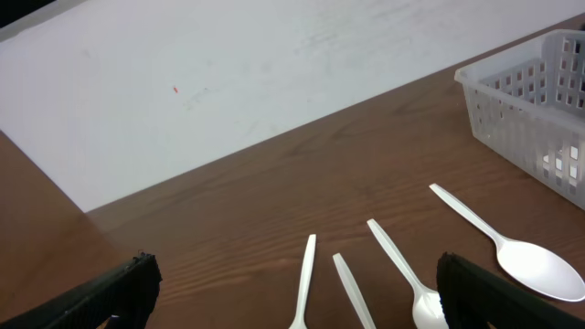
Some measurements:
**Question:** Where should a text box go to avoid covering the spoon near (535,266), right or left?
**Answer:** Left.

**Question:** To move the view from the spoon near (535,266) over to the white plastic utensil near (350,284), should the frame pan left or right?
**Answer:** Left.

